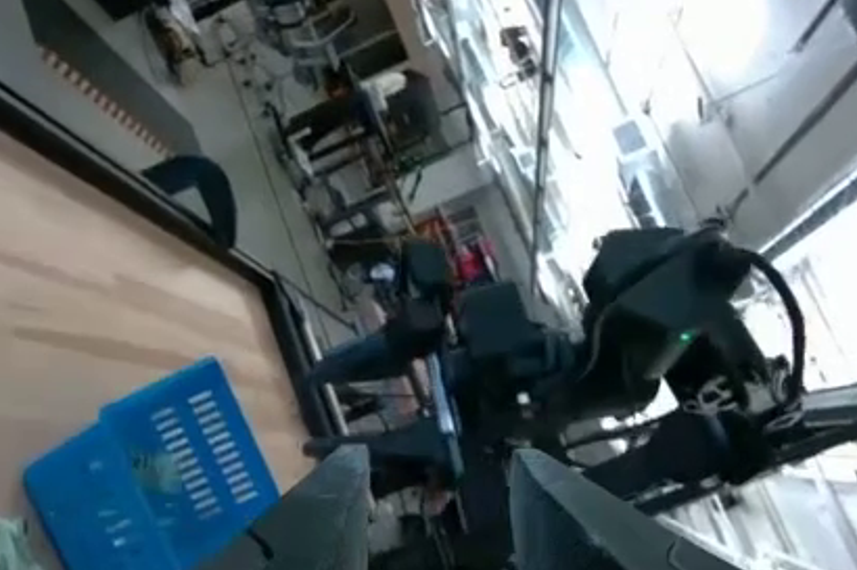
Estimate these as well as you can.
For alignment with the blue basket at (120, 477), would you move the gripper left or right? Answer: left
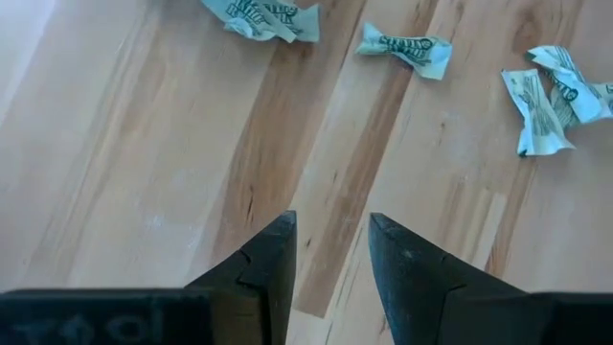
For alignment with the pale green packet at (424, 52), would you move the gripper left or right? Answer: right
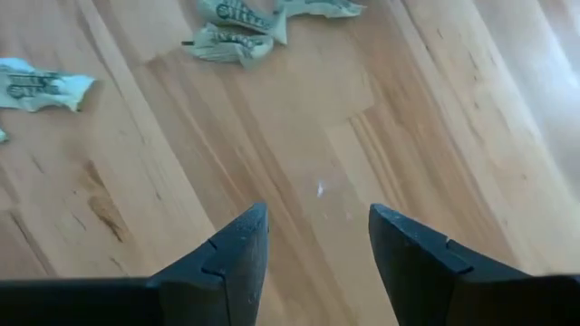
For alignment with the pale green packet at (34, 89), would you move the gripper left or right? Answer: left
